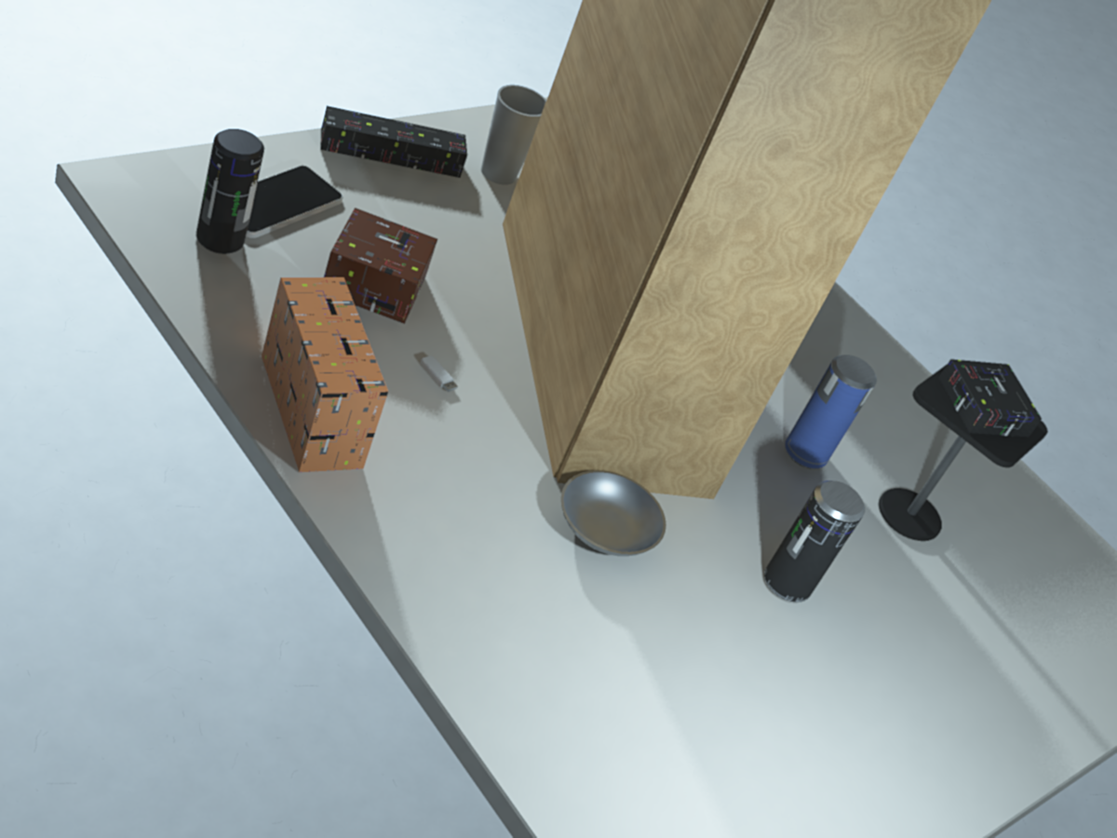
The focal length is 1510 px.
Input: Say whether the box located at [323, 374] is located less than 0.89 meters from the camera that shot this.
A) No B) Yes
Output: A
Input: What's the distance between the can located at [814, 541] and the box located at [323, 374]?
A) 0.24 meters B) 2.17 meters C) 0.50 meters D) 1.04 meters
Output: C
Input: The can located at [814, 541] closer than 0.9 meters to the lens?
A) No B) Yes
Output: A
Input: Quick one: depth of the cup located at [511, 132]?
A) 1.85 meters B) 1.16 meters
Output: A
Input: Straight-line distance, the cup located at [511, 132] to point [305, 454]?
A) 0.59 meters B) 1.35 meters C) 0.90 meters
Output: A
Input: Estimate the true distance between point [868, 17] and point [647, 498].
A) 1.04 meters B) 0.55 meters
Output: B
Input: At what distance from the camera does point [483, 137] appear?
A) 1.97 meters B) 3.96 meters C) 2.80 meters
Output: A
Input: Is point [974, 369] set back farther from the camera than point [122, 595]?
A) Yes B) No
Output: B
